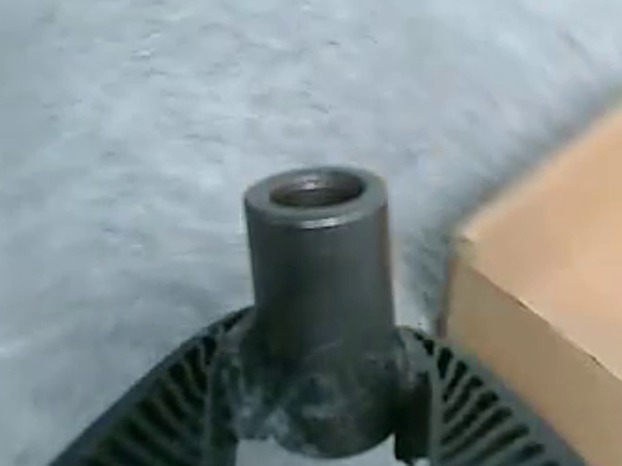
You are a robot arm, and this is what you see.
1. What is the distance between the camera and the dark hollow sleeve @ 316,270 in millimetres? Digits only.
100
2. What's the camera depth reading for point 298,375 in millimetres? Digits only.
105
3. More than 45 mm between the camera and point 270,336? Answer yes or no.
yes
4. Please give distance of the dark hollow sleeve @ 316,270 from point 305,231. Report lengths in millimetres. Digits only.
5
